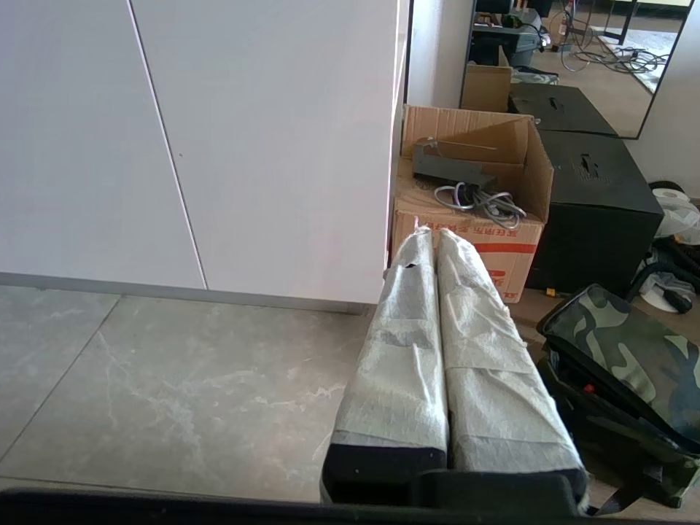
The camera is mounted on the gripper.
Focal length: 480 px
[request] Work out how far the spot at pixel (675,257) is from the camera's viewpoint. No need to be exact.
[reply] The camera is 1120 mm from the spot at pixel (675,257).
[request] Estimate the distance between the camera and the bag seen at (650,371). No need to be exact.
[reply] The depth is 714 mm.
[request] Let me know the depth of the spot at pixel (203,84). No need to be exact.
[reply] Its depth is about 689 mm.
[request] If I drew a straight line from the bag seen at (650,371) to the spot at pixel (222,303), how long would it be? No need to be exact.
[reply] About 857 mm, straight-line.
